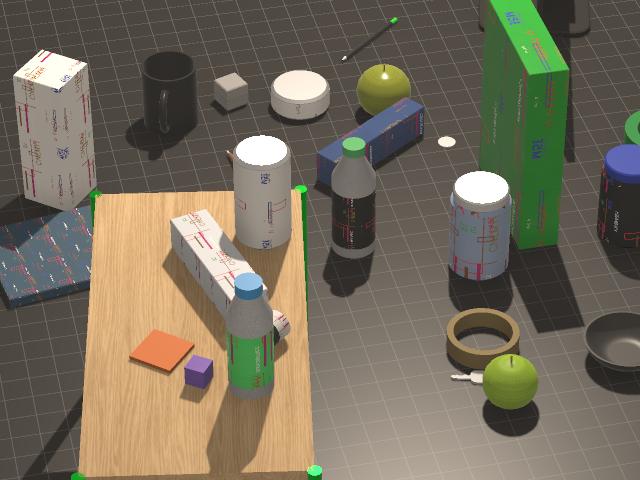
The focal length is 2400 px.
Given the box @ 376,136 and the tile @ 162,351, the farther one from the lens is the box.
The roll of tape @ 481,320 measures 9 cm across.
